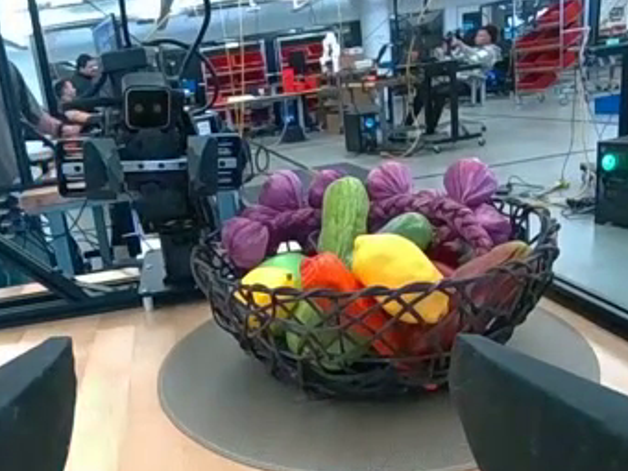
Prompt: From where this photo was taken, how far away is the surface at <161, 446>?
a: 24.3 centimeters b: 14.0 centimeters c: 42.2 centimeters
Response: c

Prompt: The surface at <409, 52> — depth?
a: 111.5 centimeters b: 443.7 centimeters c: 55.9 centimeters d: 222.4 centimeters
Response: b

Prompt: Depth to the surface at <196, 337>, please.
a: 114.0 centimeters b: 408.1 centimeters c: 215.7 centimeters d: 60.3 centimeters
Response: d

Prompt: checking depth order, the surface at <82, 381> or the surface at <534, 268> nearer the camera?
a: the surface at <82, 381> b: the surface at <534, 268>
Response: b

Prompt: In this picture, how far from the camera is the surface at <311, 4>?
a: 424.9 centimeters b: 64.0 centimeters c: 120.2 centimeters d: 226.0 centimeters
Response: a

Prompt: What distance is there between the surface at <196, 337> and the surface at <534, 268>?
a: 32.5 centimeters b: 51.9 centimeters
Response: a

Prompt: How far does the surface at <525, 48> lie from the point of view of this shot?
a: 3192.3 centimeters b: 917.1 centimeters c: 1711.1 centimeters d: 491.6 centimeters
Response: d

